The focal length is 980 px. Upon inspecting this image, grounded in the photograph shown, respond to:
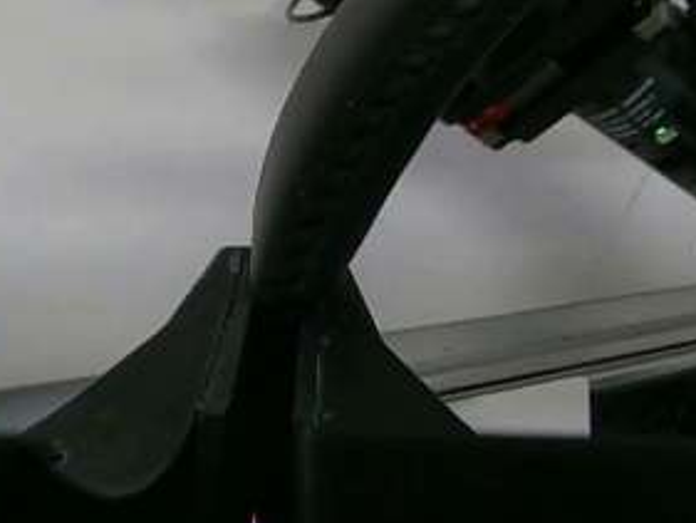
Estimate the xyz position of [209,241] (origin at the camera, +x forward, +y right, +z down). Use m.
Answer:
(0.482, -0.069, -0.010)

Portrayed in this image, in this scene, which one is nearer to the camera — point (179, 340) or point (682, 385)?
point (179, 340)

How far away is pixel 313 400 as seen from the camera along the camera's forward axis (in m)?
0.089

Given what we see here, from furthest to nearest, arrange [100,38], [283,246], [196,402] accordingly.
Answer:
[100,38] → [283,246] → [196,402]

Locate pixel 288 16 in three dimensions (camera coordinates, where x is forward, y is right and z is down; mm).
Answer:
(497, -31, -128)

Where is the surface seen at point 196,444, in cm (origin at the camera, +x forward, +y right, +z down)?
(7.8, -1.2, 1.4)

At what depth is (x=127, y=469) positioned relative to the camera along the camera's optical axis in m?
0.070

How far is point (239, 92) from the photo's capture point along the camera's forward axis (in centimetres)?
48.6

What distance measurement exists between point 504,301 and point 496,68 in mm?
259

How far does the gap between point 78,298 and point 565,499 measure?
0.434 m

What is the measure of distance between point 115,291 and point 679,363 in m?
0.394

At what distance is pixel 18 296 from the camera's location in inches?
17.03

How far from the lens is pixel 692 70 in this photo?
34.0 cm

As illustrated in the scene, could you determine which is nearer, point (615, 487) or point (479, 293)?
point (615, 487)

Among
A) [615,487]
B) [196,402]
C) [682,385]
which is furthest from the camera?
[682,385]

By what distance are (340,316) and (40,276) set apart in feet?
1.157

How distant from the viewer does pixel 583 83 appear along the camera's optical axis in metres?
0.339

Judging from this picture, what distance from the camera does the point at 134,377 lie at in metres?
0.094

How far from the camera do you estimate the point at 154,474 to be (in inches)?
2.60

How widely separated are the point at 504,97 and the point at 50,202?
21.2 cm

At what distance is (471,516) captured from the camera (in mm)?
33

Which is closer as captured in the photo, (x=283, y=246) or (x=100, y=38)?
(x=283, y=246)

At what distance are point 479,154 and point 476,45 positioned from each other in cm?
47.7
